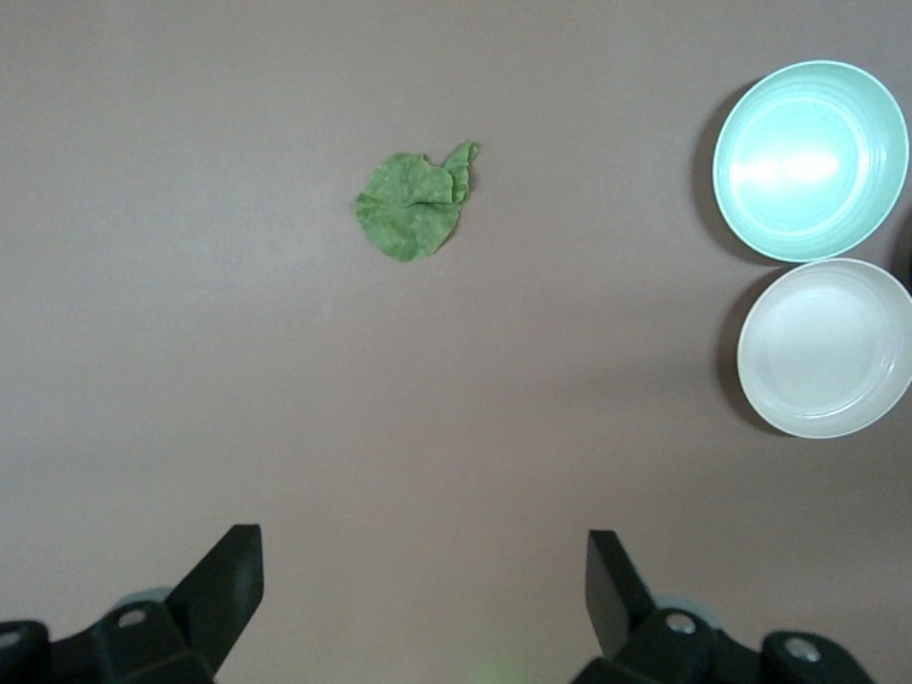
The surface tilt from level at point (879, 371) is 20 deg.
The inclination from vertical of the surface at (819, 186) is 88 deg.
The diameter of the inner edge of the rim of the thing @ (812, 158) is 0.18 m.
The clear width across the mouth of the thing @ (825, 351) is 0.18 m.
